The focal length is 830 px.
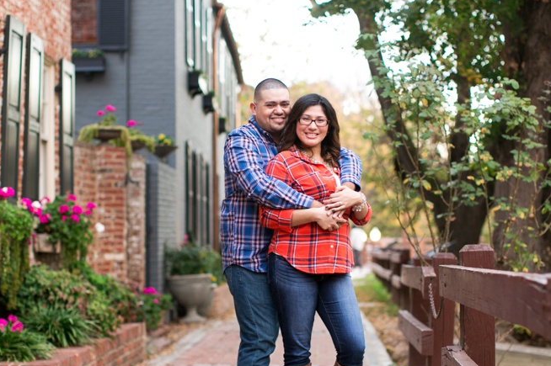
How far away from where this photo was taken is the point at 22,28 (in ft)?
25.4

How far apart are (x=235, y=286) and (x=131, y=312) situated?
4.85 m

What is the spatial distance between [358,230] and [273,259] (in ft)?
142

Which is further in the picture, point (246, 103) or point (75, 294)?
point (246, 103)

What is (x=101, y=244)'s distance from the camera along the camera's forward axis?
10.2 metres

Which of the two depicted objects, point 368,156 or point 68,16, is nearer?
point 68,16

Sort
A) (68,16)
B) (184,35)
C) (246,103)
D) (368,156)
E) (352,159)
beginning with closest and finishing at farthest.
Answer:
(352,159)
(68,16)
(184,35)
(368,156)
(246,103)

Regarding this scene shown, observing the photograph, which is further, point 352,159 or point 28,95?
point 28,95

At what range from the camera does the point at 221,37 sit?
73.5 feet

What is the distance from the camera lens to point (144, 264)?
11.4 metres

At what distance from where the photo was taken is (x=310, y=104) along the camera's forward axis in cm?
423

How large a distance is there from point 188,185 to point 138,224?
4534 mm

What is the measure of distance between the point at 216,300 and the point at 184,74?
4.06m

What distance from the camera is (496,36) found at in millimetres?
9336

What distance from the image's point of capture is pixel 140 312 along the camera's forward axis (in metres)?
9.46

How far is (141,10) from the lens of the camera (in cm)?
1372

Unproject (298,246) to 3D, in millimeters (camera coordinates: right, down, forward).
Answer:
(116, 322, 4141)

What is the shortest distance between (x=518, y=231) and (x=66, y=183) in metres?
4.94

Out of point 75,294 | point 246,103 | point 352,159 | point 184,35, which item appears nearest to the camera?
point 352,159

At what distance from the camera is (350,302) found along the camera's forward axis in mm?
4218

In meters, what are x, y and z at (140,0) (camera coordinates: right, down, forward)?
(-2.22, -2.99, 13.73)

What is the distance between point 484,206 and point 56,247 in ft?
17.4

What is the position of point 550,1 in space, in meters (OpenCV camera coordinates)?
(2.82, -1.87, 8.54)
